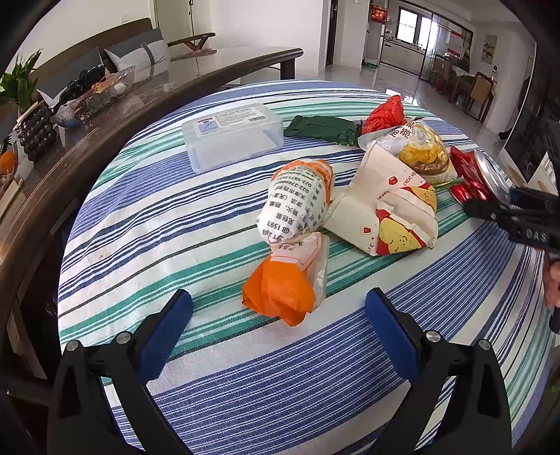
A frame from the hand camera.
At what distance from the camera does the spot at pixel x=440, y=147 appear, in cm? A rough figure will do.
Around 14 cm.

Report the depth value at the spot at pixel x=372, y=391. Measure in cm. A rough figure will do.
It's 8 cm away.

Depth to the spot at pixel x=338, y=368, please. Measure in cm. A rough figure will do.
9 cm, roughly.

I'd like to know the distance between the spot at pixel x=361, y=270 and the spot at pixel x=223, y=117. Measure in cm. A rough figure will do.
18 cm

